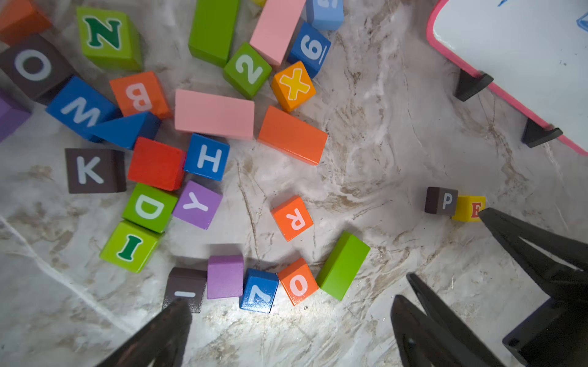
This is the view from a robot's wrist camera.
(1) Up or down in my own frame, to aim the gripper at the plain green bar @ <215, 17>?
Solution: up
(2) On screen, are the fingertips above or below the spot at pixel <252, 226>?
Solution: below
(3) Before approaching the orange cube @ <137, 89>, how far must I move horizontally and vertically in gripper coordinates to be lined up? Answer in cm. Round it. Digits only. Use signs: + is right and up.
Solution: -11, 8
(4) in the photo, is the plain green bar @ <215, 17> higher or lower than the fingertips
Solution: higher
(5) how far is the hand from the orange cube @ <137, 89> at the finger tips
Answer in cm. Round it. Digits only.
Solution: 17
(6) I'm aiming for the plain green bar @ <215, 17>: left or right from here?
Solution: left
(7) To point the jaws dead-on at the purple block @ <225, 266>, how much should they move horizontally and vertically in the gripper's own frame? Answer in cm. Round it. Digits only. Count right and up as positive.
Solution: -6, -5
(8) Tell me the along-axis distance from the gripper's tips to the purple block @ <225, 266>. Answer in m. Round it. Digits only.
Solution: 0.07
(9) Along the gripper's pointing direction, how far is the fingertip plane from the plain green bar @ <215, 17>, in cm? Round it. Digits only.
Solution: 14
